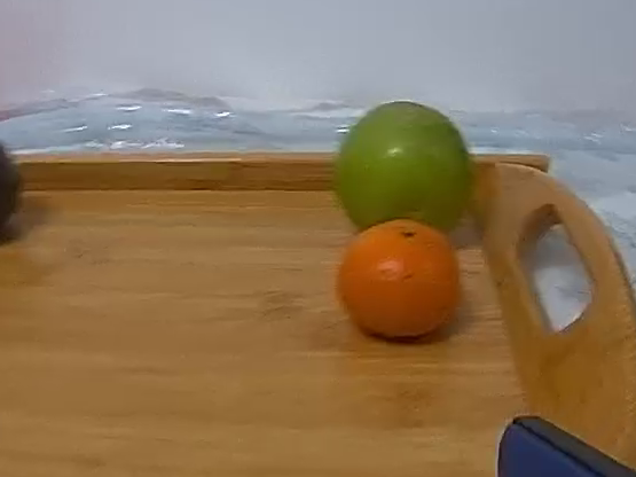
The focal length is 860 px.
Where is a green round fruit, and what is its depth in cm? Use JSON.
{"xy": [403, 159], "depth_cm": 32.8}
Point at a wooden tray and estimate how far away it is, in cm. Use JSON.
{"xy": [155, 367], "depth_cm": 27.7}
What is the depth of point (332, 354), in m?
0.28
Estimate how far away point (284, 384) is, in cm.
26.4
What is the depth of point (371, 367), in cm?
27.0
